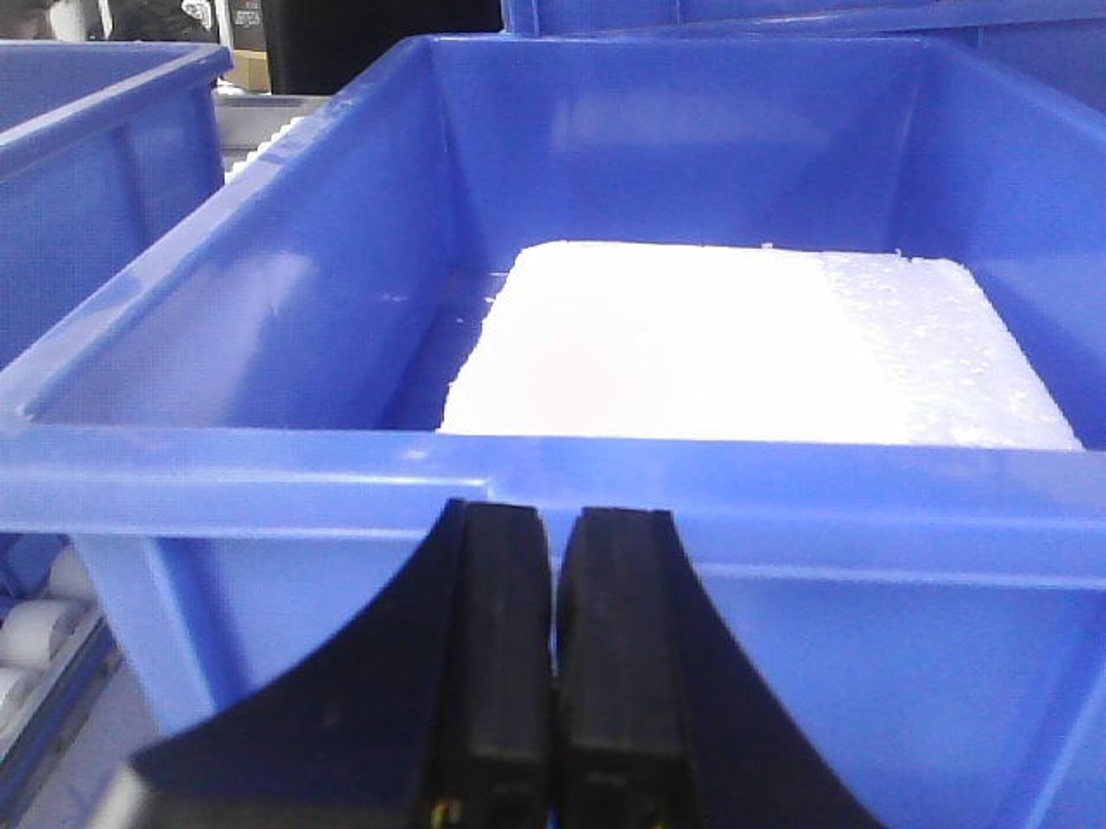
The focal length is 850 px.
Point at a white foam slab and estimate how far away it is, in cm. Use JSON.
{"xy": [743, 354], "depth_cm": 37.9}
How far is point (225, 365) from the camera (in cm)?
26.3
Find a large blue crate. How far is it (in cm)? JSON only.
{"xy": [569, 499], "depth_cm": 14.5}
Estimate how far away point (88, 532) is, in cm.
16.6
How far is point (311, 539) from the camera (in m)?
0.18
